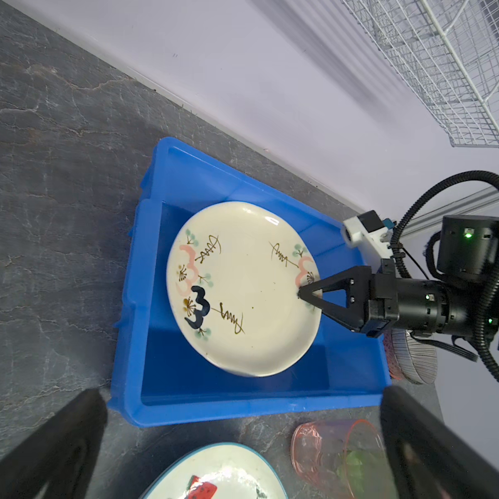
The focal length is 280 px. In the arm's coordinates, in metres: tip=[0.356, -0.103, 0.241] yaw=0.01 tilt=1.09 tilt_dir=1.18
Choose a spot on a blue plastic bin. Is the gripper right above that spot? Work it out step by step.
Blue plastic bin: pixel (221, 411)
Spot straight below the gripper: (81, 408)
Error right in the image ≈ 0.087 m
Error up in the image ≈ -0.003 m
Image right, in the arm's axes = (cos(yaw), sin(yaw)) = (cos(0.01), sin(0.01)) = (1.000, 0.010)
Image up, in the arm's axes = (-sin(yaw), cos(yaw)) = (-0.010, 1.000)
Move = error right · image right + error up · image up = 0.087 · (1.000, 0.010) + (-0.003) · (-0.010, 1.000) = (0.087, -0.002) m
New position = tip + move = (0.356, -0.103) + (0.087, -0.002) = (0.443, -0.105) m
Length of the move = √(0.087² + (-0.002)²) = 0.087 m
Lined up (within 0.02 m)? 0.087 ≥ 0.02, so no
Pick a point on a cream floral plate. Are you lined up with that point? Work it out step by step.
Cream floral plate: pixel (243, 289)
Spot straight below the gripper: (81, 408)
Error right in the image ≈ 0.146 m
Error up in the image ≈ 0.120 m
Image right, in the arm's axes = (cos(yaw), sin(yaw)) = (cos(0.01), sin(0.01)) = (1.000, 0.010)
Image up, in the arm's axes = (-sin(yaw), cos(yaw)) = (-0.010, 1.000)
Move = error right · image right + error up · image up = 0.146 · (1.000, 0.010) + 0.120 · (-0.010, 1.000) = (0.145, 0.121) m
New position = tip + move = (0.356, -0.103) + (0.145, 0.121) = (0.501, 0.018) m
Length of the move = √(0.145² + 0.121²) = 0.189 m
Lined up (within 0.02 m)? 0.189 ≥ 0.02, so no
